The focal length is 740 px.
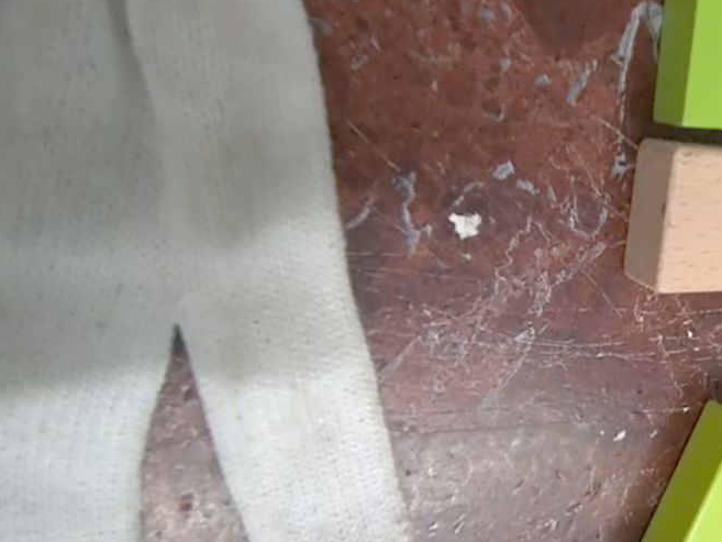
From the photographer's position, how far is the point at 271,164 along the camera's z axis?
0.13 metres

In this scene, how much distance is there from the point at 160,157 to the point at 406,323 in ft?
0.17

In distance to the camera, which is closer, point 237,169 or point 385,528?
point 237,169

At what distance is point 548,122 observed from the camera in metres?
0.15

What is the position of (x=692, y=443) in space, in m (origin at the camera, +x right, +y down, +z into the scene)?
(0.084, 0.041, 0.173)

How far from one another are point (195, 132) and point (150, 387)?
0.135 ft

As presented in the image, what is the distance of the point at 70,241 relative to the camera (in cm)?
13.0

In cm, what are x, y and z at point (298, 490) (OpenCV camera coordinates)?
(-1.1, 4.0, 14.9)

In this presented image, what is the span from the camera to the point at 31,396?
135 millimetres

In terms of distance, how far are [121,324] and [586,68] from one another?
0.311 ft

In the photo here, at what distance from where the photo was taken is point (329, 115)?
0.14 metres

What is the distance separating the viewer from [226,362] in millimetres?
138

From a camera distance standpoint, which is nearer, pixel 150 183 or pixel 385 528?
pixel 150 183

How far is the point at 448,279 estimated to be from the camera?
15.2 cm

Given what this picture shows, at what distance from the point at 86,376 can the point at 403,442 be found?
57 mm

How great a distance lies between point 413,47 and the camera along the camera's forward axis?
0.459 ft

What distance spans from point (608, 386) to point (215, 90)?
10.1cm

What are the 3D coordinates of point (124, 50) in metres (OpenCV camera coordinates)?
(-0.031, -0.029, 0.124)

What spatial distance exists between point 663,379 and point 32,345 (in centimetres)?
12.7

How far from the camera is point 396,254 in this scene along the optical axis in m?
0.15
